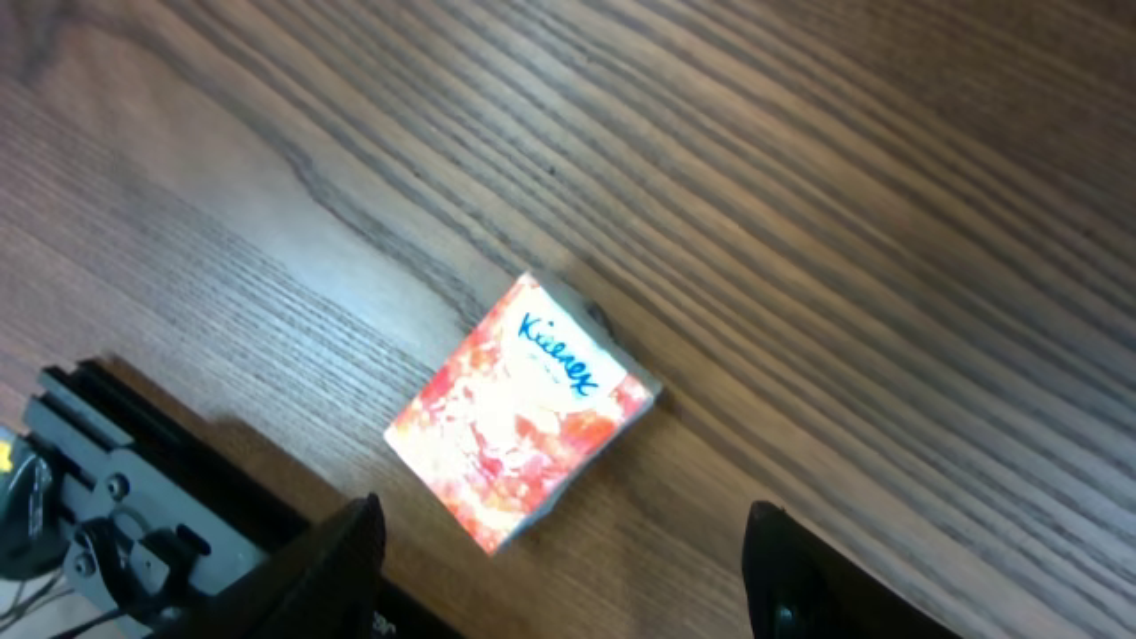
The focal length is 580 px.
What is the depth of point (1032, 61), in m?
0.15
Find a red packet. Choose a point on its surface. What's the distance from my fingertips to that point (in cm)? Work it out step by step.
Where the fingertips would meet: pixel (561, 529), depth ~ 9.5 cm
Red packet: pixel (538, 389), depth ~ 16.9 cm
Forward = object depth - fingertip depth = 16.9 - 9.5 = 7.4 cm
Right of the fingertips ~ -0.7 cm
Down from the fingertips ~ -1.4 cm
Distance = sqrt(forward**2 + right**2 + down**2) = sqrt(7.4**2 + (-0.7)**2 + (-1.4)**2) = 7.6 cm
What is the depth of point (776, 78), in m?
0.17
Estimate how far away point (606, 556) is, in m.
0.20
